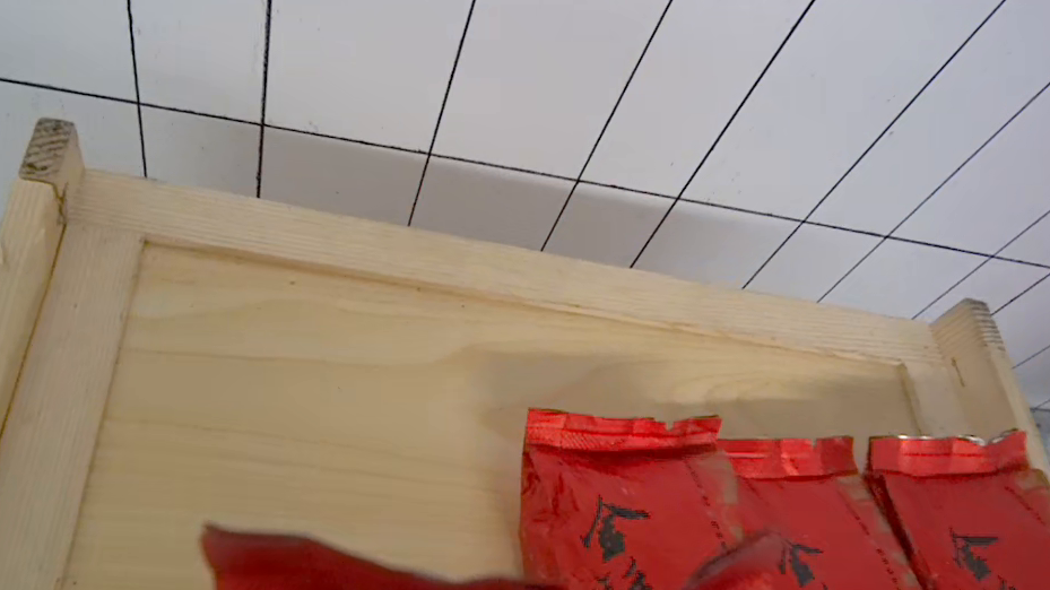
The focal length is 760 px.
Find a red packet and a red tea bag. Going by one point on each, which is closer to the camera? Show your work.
Red packet: at (627, 486), depth ≈ 18.7 cm
Red tea bag: at (997, 557), depth ≈ 20.8 cm
Depths: 18.7 < 20.8
Closer: red packet
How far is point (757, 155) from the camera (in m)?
0.387
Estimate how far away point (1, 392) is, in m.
0.167
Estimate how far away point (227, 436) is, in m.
0.188
